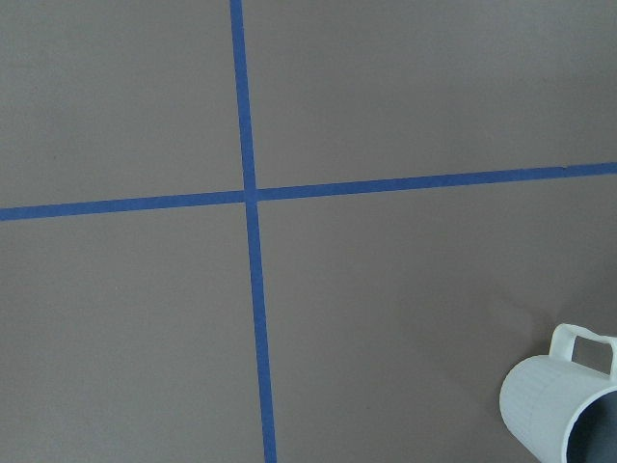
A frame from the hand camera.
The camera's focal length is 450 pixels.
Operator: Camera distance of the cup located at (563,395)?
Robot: Around 29.9 cm
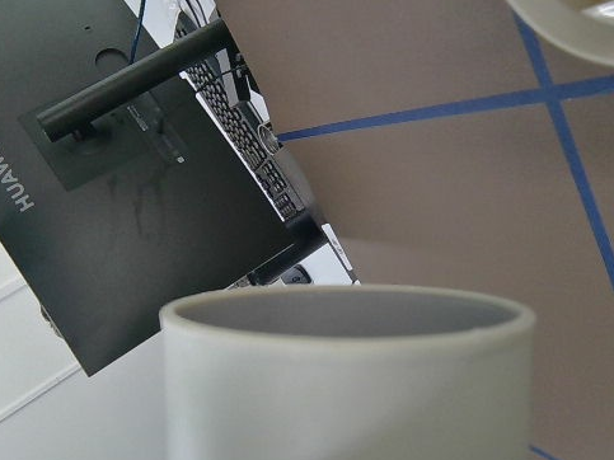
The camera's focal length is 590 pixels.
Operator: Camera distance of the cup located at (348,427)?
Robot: Around 10.4 cm
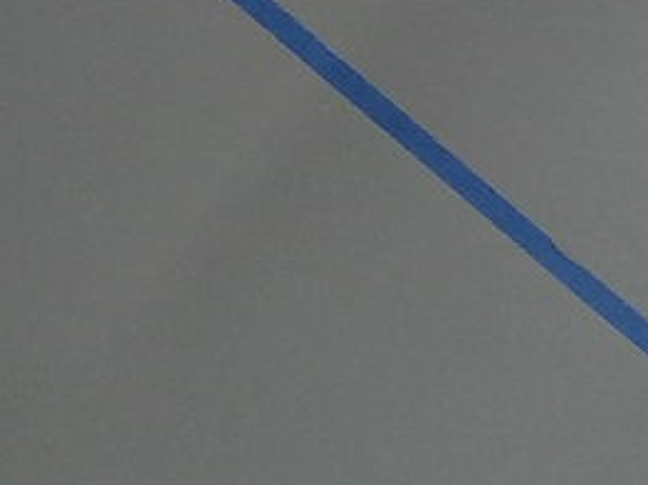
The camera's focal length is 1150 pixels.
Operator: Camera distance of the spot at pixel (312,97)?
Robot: Around 43.0 cm
